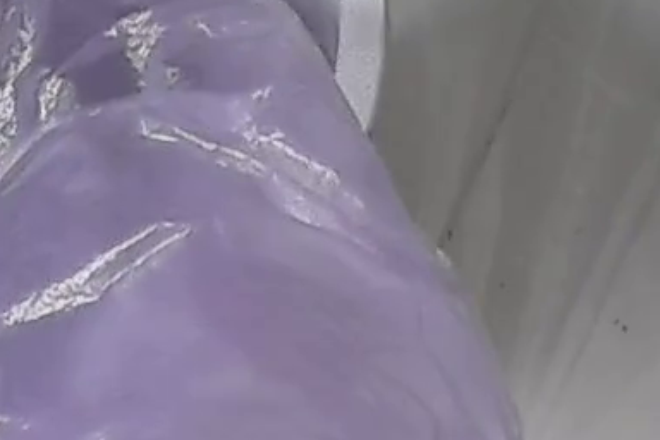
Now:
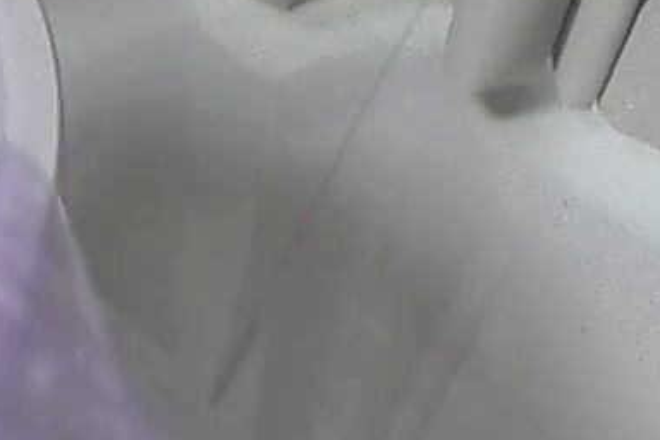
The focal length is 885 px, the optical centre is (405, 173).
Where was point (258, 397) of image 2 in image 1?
[517, 161]
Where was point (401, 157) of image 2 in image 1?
out of view
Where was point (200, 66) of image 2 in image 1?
out of view
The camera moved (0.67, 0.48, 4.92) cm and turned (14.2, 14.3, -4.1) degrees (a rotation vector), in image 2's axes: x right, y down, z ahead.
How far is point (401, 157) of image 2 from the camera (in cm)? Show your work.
Match in image 1: out of view, so can't triangulate
Depth by eye ≈ 48.4 cm
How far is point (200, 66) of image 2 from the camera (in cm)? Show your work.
Match in image 1: out of view, so can't triangulate
Depth by eye ≈ 50.0 cm
